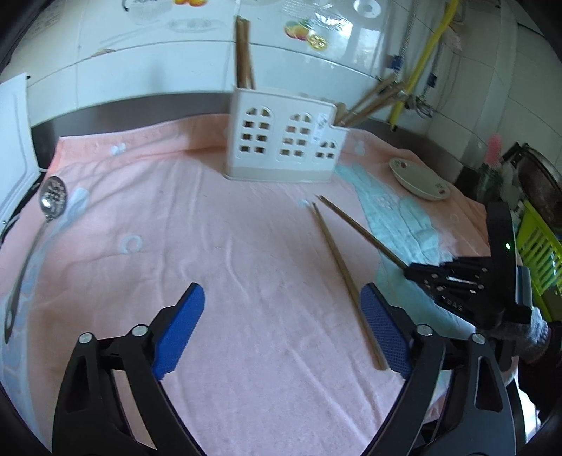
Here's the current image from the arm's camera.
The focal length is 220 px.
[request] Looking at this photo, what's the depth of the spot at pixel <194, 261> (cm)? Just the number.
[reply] 20.2
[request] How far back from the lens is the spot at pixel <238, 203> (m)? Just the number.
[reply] 0.285
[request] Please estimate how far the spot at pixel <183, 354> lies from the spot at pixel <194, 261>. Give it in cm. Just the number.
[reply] 9.5
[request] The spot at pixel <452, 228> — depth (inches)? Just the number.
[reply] 14.5
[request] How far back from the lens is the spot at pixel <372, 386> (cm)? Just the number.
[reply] 13.8
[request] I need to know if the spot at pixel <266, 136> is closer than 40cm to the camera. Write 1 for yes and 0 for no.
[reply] 1
